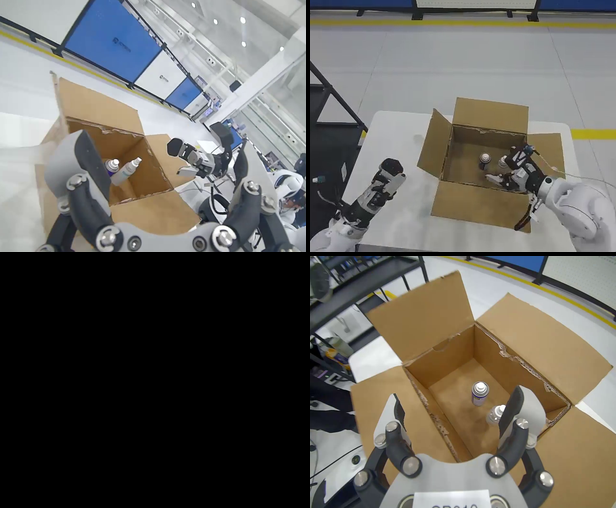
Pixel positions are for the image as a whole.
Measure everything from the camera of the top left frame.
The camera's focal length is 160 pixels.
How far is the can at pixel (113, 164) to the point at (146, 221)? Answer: 0.19 m
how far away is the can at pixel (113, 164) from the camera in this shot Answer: 0.45 m
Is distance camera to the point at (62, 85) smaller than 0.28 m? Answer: no
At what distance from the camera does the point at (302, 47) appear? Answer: 3.51 m
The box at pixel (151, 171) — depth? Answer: 0.54 m
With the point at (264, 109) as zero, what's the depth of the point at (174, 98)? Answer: -1.50 m
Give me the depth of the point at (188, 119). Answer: 5.74 m
